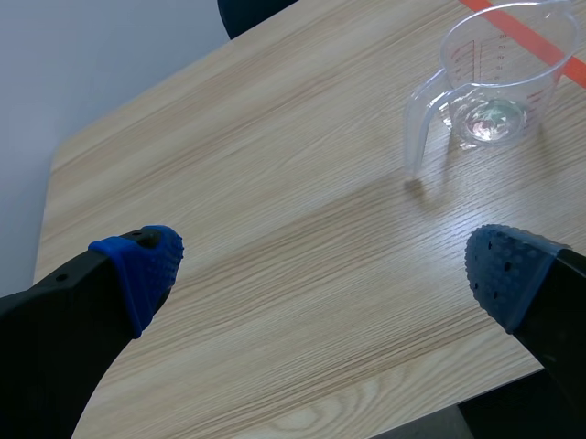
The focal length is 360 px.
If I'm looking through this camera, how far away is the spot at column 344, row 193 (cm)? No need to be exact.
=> 36 cm
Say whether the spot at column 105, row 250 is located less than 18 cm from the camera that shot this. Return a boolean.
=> true
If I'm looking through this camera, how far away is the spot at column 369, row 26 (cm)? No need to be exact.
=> 47 cm
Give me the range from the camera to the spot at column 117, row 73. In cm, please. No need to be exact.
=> 71 cm
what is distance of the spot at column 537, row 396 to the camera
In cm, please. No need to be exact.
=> 23 cm
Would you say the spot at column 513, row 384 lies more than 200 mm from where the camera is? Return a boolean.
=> true
